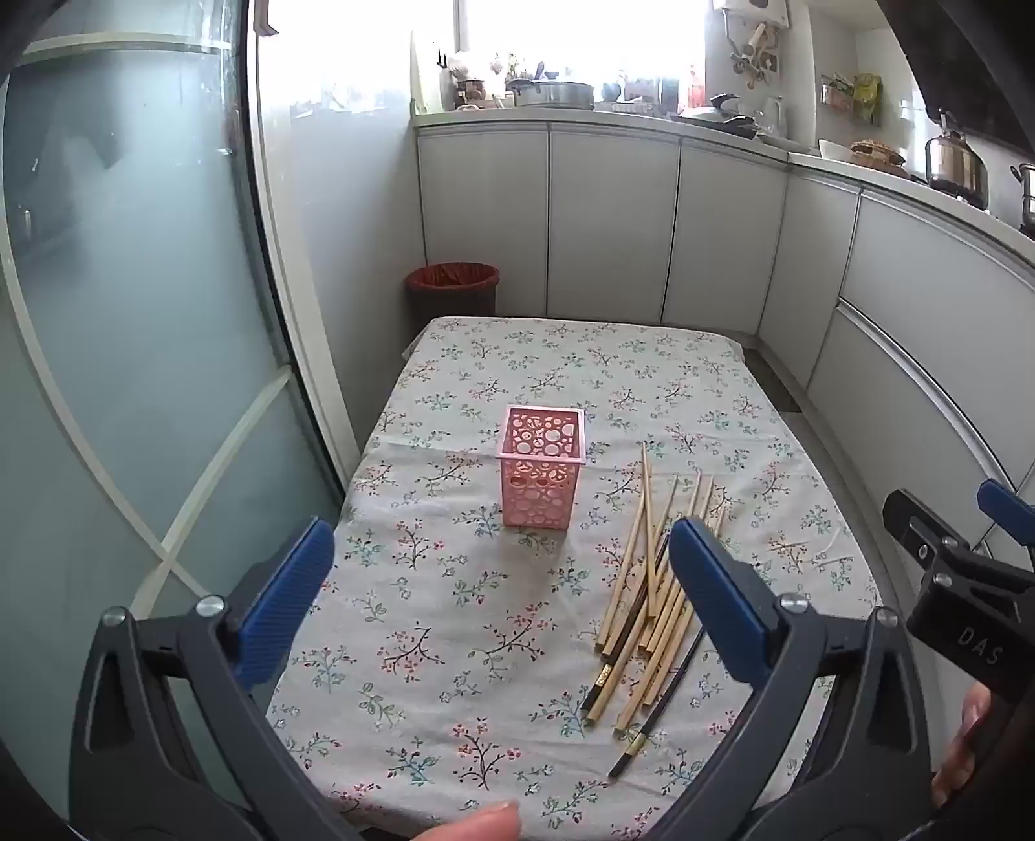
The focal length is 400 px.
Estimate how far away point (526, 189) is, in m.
1.064
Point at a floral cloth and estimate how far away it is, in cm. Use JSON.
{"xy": [444, 664], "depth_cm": 27.2}
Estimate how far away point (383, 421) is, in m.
0.527
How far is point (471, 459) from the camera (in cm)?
47.0
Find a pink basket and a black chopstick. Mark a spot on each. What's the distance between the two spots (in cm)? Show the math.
Pink basket: at (544, 489), depth ≈ 35.6 cm
Black chopstick: at (687, 658), depth ≈ 26.0 cm
Difference across the image ≈ 18.2 cm
Depth difference = 35.6 - 26.0 = 9.6 cm
Straight-line distance = √(difference across the image² + depth difference²) = √(18.2² + 9.6²) = 20.6 cm
